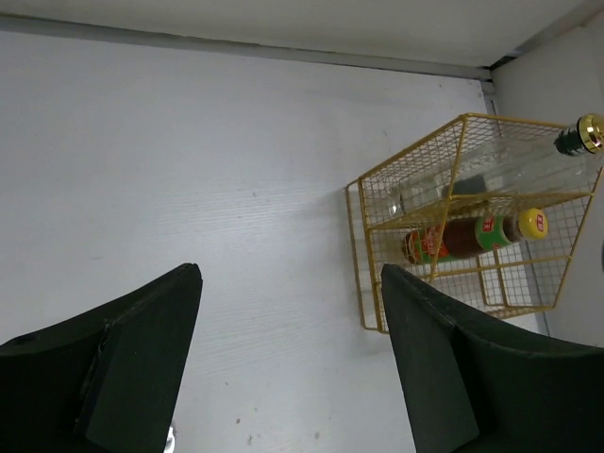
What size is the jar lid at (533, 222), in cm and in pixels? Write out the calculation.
Actual size ≈ 3.2 cm
Edges: (533, 209), (533, 239)
Size in the image = 239 - 209 = 30 px
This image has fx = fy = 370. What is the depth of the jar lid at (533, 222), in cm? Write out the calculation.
Distance from the camera = focal length · actual size / size in the image = 370 · 3.2 / 30 = 39.5 cm
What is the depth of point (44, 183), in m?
0.41
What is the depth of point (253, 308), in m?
0.47
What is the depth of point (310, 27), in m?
0.54
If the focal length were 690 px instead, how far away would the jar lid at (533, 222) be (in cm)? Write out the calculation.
Distance from the camera = focal length · actual size / size in the image = 690 · 3.2 / 30 = 73.6 cm
